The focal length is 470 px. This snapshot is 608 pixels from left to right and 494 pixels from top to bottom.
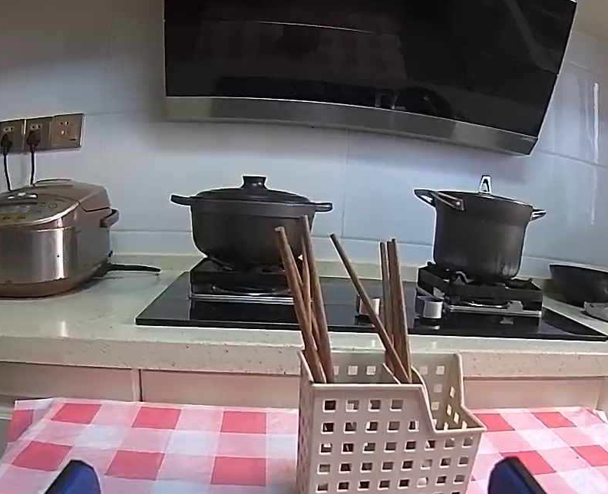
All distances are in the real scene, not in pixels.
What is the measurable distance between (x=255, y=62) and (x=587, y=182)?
996 mm

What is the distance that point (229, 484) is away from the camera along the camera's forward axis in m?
0.419

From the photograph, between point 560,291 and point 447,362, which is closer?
point 447,362

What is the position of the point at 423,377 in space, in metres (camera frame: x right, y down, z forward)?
(0.110, 0.117, 0.412)

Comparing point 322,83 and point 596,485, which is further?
point 322,83

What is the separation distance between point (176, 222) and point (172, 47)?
433mm

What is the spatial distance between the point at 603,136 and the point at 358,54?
832 mm

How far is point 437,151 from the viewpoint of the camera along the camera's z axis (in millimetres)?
1192

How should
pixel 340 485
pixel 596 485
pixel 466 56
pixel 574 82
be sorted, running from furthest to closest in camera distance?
pixel 574 82 → pixel 466 56 → pixel 596 485 → pixel 340 485

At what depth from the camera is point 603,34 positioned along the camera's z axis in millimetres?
1166

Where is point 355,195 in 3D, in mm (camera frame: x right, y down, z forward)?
(127, -132, 1184)

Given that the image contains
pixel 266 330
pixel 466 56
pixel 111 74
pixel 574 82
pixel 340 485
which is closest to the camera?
pixel 340 485

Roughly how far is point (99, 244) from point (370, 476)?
0.778m

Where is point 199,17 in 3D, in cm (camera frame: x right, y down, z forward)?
(-21.3, -49.5, 90.7)

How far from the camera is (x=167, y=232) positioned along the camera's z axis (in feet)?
3.776

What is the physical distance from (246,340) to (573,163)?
1139mm

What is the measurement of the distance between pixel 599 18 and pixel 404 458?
1.405 m

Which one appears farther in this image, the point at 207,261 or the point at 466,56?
the point at 466,56

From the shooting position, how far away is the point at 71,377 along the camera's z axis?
0.578 metres

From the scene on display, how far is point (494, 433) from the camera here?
1.811 feet

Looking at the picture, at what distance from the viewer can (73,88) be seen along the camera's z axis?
1.089 m

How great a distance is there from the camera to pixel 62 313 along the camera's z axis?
0.686 metres

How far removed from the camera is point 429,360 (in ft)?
1.350
